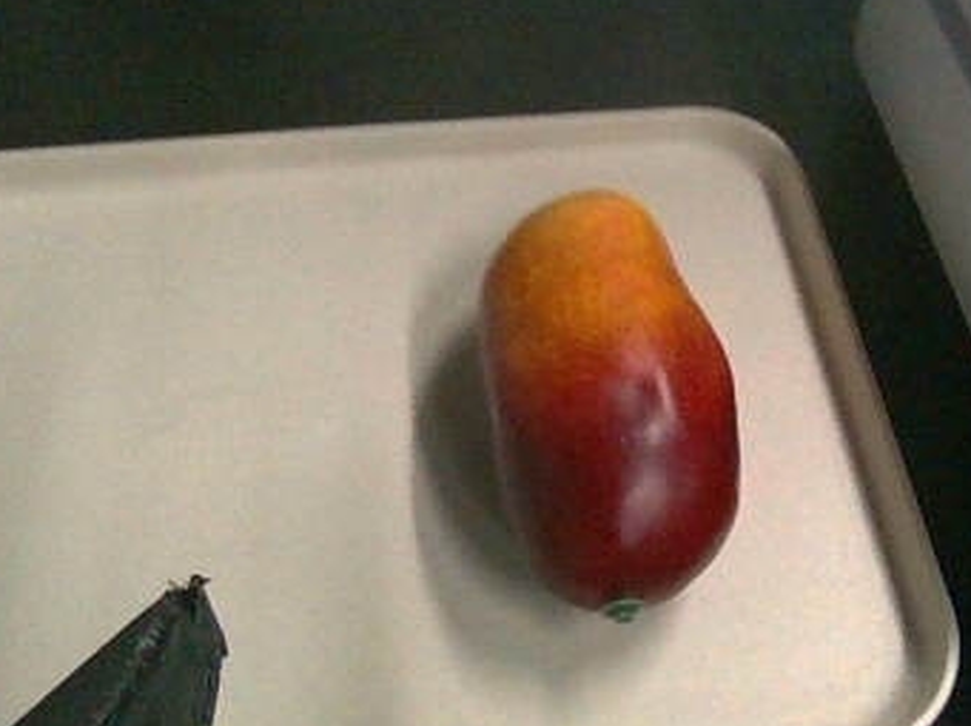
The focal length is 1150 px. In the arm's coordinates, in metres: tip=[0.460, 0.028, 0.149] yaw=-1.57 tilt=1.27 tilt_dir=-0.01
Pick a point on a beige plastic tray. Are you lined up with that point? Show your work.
Beige plastic tray: at (72, 408)
Spot straight below the gripper: below the picture
Offset right in the picture ~ -0.147 m
Offset up in the picture ~ 0.158 m
Picture right, in the arm's axes = (cos(yaw), sin(yaw)) = (cos(-1.57), sin(-1.57)) = (0.001, -1.000)
Picture up, in the arm's axes = (-sin(yaw), cos(yaw)) = (1.000, 0.001)
Move = offset right * picture right + offset up * picture up = -0.147 * (0.001, -1.000) + 0.158 * (1.000, 0.001) = (0.158, 0.147) m
Target = tip + move = (0.460, 0.028) + (0.158, 0.147) = (0.618, 0.175) m
Distance to move = sqrt(0.158**2 + 0.147**2) = 0.216 m
Lined up (within 0.02 m)? 0.216 >= 0.02, so no
